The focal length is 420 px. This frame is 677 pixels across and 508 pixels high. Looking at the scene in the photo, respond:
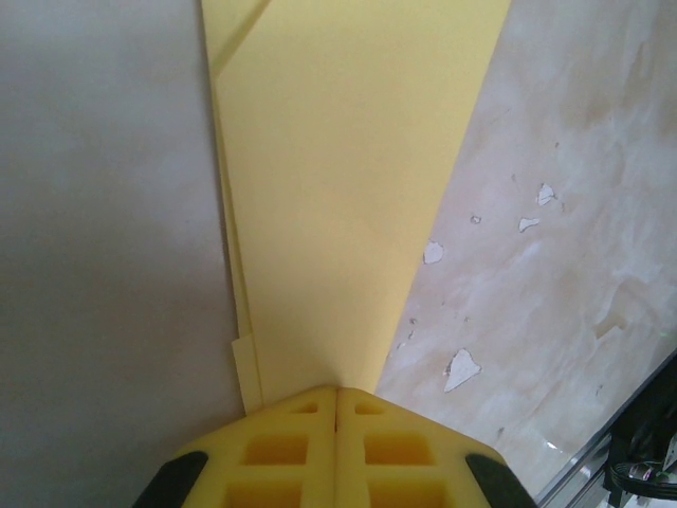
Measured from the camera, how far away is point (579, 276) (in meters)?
0.15

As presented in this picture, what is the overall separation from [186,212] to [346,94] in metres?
0.03

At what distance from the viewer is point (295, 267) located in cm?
7.7

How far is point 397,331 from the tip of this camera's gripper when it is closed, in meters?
0.02

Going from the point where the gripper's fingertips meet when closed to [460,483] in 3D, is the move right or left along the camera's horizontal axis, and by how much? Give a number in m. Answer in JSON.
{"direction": "right", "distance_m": 0.017}

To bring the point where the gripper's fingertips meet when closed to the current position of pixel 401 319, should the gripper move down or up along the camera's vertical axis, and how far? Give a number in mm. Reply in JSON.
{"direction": "up", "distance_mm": 20}

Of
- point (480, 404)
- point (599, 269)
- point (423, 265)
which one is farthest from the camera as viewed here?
point (599, 269)

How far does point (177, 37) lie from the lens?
0.187 ft

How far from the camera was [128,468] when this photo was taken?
0.231 feet

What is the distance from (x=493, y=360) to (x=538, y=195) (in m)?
0.05

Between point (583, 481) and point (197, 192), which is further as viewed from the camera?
point (583, 481)

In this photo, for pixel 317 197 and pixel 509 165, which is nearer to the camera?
pixel 317 197

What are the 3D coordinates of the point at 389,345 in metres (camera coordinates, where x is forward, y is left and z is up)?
(0.099, -0.014, -0.021)

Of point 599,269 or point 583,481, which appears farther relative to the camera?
point 583,481

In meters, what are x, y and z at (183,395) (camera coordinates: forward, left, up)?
(0.072, 0.026, -0.024)

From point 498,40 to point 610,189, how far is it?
3.32 inches

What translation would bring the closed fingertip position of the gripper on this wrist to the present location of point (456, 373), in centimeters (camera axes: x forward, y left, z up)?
(2.7, -3.5, 0.1)

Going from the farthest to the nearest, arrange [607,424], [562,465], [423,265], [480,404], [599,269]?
[607,424]
[562,465]
[599,269]
[480,404]
[423,265]

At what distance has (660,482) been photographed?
0.830ft

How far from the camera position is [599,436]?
218 millimetres

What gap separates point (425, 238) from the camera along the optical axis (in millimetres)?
97

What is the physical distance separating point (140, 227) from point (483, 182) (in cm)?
8.0

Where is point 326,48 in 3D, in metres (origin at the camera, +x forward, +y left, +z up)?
(0.069, 0.001, 0.035)

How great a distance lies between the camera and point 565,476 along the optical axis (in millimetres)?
202

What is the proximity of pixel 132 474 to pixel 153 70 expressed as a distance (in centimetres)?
6.5

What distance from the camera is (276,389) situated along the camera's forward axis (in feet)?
0.27
